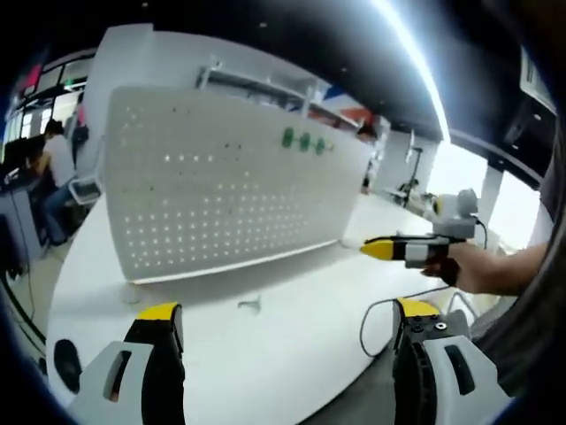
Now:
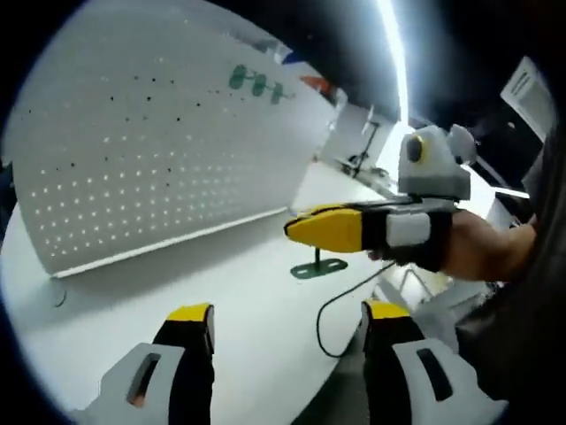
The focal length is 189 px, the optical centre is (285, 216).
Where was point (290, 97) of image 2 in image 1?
[331, 149]
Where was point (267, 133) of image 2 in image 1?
[315, 178]
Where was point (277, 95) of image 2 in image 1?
[319, 147]
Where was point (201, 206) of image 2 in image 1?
[264, 238]
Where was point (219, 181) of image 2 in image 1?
[280, 217]
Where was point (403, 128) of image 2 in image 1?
[447, 147]
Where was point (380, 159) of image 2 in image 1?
[430, 183]
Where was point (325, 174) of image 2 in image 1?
[377, 206]
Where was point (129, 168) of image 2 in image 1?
[211, 208]
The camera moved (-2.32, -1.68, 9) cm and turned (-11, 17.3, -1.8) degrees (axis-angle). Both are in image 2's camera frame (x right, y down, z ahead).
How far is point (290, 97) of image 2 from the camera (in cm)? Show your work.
Same point in image 1: (331, 149)
Lens distortion: too large to triangulate
Estimated depth ≈ 34.1 cm
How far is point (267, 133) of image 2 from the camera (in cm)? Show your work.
Same point in image 1: (315, 178)
Lens distortion: too large to triangulate
Estimated depth ≈ 36.0 cm
